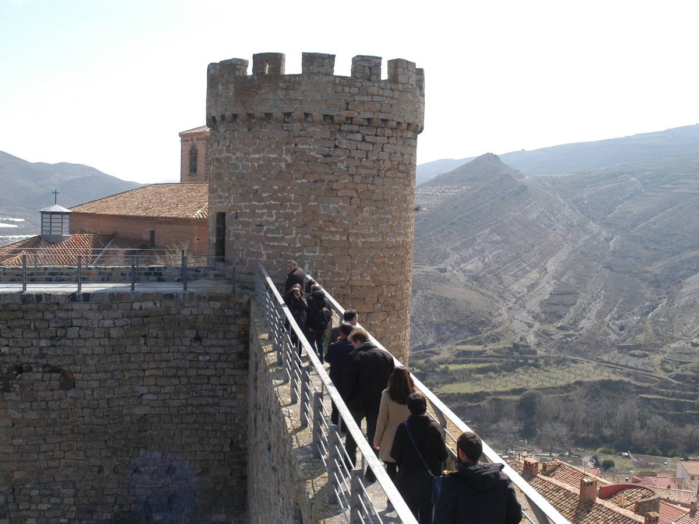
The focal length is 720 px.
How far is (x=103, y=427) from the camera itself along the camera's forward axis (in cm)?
1028

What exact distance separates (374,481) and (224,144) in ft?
23.4

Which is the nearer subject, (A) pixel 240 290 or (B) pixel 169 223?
(A) pixel 240 290

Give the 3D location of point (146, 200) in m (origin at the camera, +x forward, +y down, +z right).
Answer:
(29.53, -2.53, -8.35)

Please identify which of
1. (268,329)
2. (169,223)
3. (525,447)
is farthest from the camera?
(525,447)

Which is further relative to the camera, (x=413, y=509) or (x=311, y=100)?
(x=311, y=100)

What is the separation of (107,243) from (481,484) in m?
27.0

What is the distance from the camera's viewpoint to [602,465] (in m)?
62.5

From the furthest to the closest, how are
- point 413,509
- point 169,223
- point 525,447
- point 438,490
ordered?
point 525,447
point 169,223
point 413,509
point 438,490

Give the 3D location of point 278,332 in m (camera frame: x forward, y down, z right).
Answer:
(7.84, 0.77, -0.77)

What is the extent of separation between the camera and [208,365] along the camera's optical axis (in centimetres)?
1046

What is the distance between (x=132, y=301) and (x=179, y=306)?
0.66m

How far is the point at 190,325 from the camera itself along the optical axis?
34.2 feet

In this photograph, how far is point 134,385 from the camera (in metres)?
10.3

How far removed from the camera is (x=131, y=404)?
1034cm

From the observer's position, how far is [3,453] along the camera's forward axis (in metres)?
9.97

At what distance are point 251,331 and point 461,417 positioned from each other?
226 ft

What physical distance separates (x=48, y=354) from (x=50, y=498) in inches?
80.1

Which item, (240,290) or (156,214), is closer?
(240,290)

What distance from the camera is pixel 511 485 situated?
12.1ft

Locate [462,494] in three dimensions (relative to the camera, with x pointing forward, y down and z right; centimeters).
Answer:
(356, 116, 56)

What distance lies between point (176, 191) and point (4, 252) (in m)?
6.84

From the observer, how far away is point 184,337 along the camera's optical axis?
10437 millimetres
